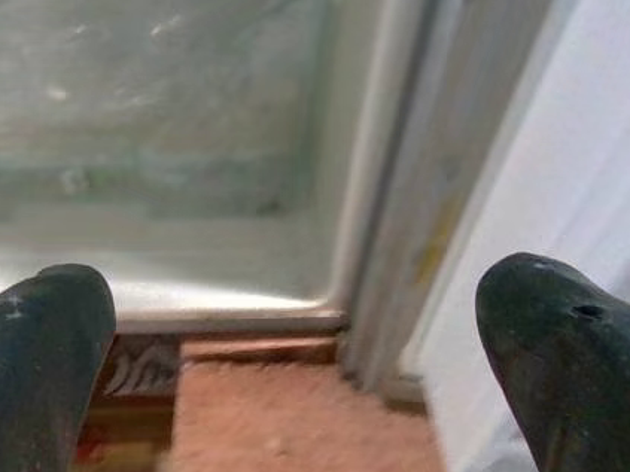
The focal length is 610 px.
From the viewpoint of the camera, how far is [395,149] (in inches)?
10.80

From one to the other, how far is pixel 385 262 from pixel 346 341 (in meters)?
0.105

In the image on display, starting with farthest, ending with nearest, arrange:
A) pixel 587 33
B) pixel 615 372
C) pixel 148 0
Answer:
pixel 148 0 → pixel 587 33 → pixel 615 372

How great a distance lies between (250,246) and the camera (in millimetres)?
453

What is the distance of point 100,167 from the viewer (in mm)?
438

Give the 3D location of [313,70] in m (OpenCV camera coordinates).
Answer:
(-0.002, -0.105, 0.392)

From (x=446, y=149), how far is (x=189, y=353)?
26.1 cm

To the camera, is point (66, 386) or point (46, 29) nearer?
point (66, 386)

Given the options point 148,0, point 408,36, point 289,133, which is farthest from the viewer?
point 289,133

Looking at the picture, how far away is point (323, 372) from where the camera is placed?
17.06 inches

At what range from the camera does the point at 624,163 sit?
0.171 m

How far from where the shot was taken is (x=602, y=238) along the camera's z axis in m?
0.183

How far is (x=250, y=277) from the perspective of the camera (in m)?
0.435

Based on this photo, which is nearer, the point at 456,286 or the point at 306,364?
the point at 456,286

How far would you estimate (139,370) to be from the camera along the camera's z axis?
2.051 feet

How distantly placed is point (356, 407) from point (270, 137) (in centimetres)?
19.8

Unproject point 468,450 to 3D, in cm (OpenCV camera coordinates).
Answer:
(7.1, 10.0, 28.5)

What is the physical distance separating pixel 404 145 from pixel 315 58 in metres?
0.146

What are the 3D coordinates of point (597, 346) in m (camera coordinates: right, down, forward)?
(0.033, 0.013, 0.073)

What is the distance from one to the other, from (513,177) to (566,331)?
0.166m

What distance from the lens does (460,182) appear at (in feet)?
0.867

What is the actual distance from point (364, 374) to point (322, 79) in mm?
194

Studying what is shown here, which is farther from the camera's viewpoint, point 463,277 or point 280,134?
point 280,134
